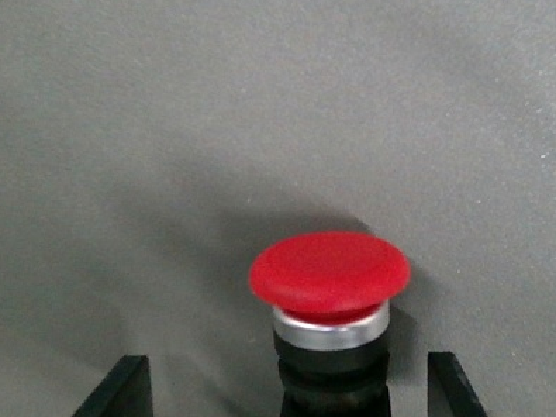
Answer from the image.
How far am I from the red button, measured at the fingertips?
[a] 5.8 centimeters [b] 3.8 centimeters [c] 9.0 centimeters
=> a
